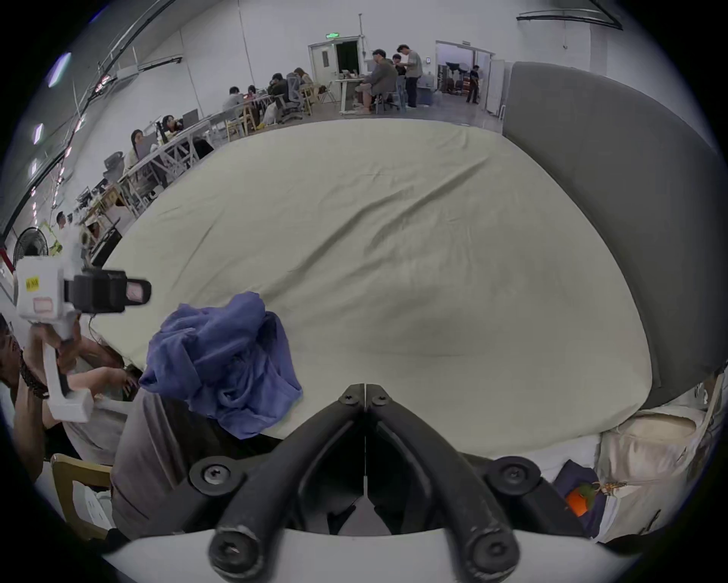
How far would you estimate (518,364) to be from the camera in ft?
0.767

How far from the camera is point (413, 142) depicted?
2.285ft

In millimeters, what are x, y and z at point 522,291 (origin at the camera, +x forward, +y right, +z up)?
(297, 264, 0)

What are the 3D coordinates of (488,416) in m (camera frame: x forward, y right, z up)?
(0.205, 0.151, -0.151)

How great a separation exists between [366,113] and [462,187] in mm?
4117

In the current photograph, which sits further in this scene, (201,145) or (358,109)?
(358,109)

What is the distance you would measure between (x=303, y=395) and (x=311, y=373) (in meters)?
0.030

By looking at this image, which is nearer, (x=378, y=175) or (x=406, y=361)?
(x=406, y=361)

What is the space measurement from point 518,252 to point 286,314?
430 mm

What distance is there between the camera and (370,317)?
0.294m

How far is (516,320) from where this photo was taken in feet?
0.886

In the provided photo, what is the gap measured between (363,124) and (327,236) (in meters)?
0.967

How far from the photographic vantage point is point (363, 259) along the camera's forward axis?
0.353 meters

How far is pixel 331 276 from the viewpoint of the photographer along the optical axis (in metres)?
0.338

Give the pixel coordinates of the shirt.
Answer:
(220, 355)

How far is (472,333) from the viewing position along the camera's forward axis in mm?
268

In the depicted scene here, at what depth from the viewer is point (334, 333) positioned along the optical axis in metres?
0.284

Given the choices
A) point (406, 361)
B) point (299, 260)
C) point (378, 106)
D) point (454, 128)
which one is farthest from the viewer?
point (378, 106)
